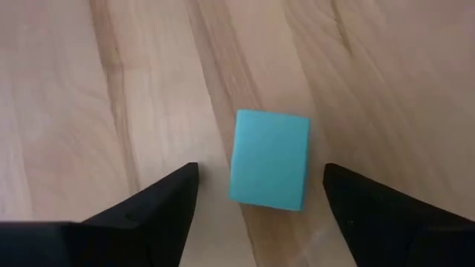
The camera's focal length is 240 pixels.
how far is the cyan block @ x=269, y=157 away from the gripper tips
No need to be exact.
Approx. 2 centimeters
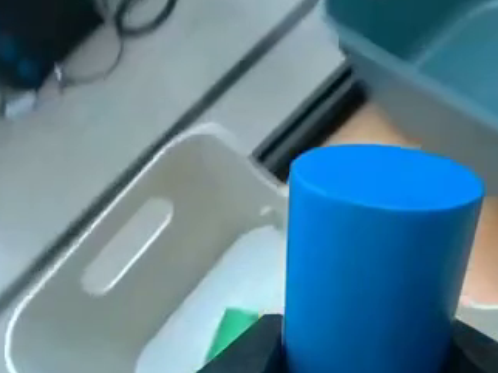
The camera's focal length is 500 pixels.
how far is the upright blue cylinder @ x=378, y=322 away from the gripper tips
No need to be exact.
Approx. 3 centimeters
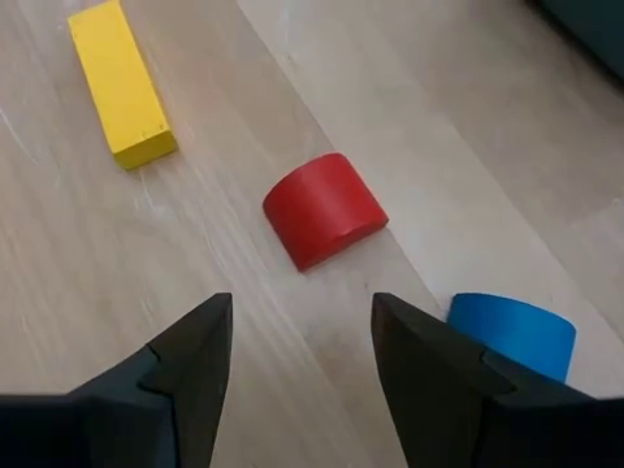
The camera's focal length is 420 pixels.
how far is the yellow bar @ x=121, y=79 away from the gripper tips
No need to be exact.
Approx. 12 centimeters
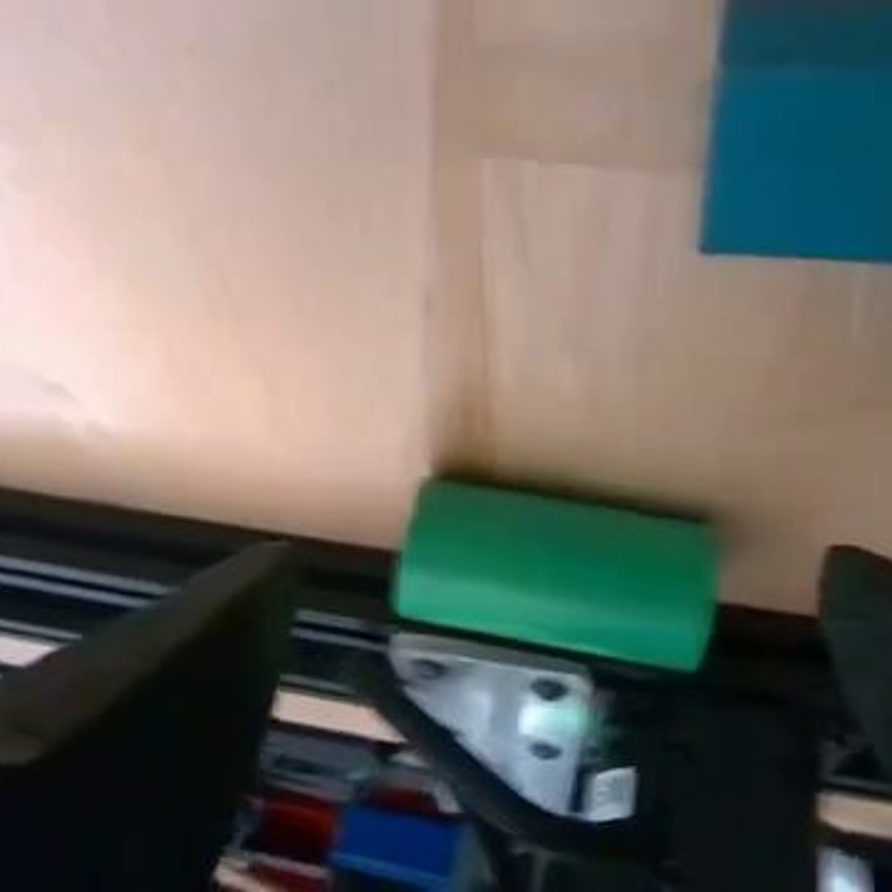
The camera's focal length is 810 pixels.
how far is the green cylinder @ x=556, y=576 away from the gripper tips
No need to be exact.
Approx. 5 centimeters
